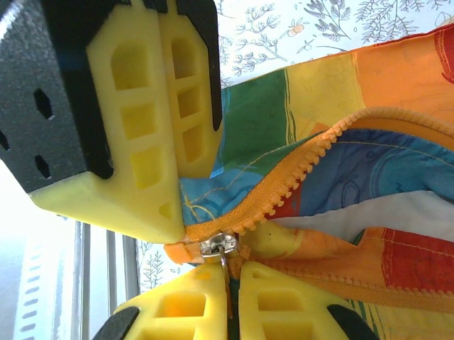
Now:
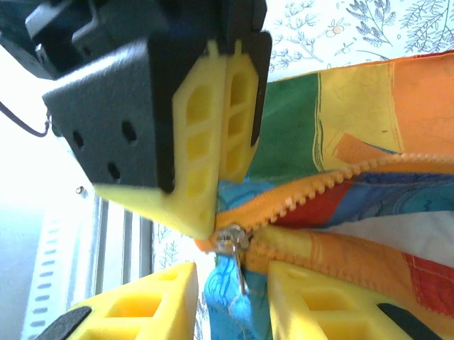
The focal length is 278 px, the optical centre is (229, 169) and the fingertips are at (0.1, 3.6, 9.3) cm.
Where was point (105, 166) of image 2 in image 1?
[34, 165]
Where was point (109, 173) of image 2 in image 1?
[39, 172]
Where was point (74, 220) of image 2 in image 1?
[56, 244]
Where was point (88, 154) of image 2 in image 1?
[15, 154]
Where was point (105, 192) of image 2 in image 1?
[42, 199]
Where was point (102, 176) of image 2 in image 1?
[34, 180]
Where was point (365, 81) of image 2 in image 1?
[331, 72]
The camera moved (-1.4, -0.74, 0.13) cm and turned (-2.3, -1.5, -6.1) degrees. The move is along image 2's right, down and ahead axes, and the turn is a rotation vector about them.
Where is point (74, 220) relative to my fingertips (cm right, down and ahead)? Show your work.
Match in image 1: (56, 244)
Lens distortion: small
With the camera's turn undone = (56, 244) rotated by (2.3, 1.5, 6.1) degrees = (61, 213)
Parallax in x = 61 - 74 = -13 px
Pixels from centre = 61 - 229 = -168 px
Depth = (focal length * move right - pixels from centre * move ahead) / parallax = (278 * (-1.4) - (-168) * 0.13) / (-13) = (-389.2 - (-21.84)) / (-13) = -367.36 / (-13) = 28.3 cm
Right of the camera ≈ -16.0 cm
Down from the camera ≈ 5.2 cm
Offset = (right, down, depth) - fingertips = (-16.0, 5.2, 28.3) - (0.1, 3.6, 9.3) = (-16.1, 1.6, 19.0) cm
Between the fingers? no
